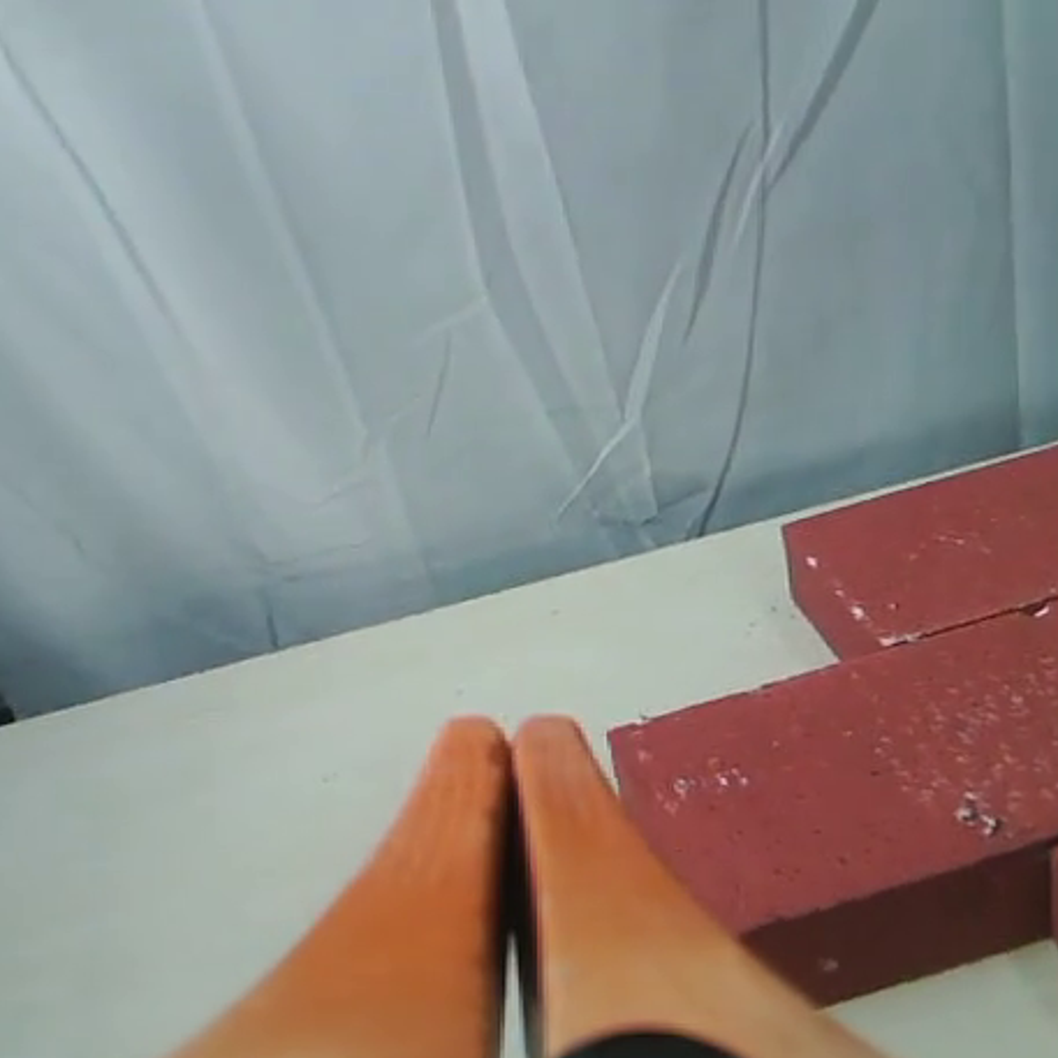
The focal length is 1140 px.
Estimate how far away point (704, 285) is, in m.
0.68
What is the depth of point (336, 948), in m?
0.08
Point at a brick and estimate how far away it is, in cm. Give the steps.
Position in the image: (862, 811)
Opposite edges: (904, 649), (992, 951)
Apparent span = sqrt((992 - 904)^2 + (951 - 649)^2) = 315 px
True span: about 12.8 cm
Depth = focal length * true span / apparent span = 1140 * 12.8 / 315 = 46.3 cm
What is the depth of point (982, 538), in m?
0.57
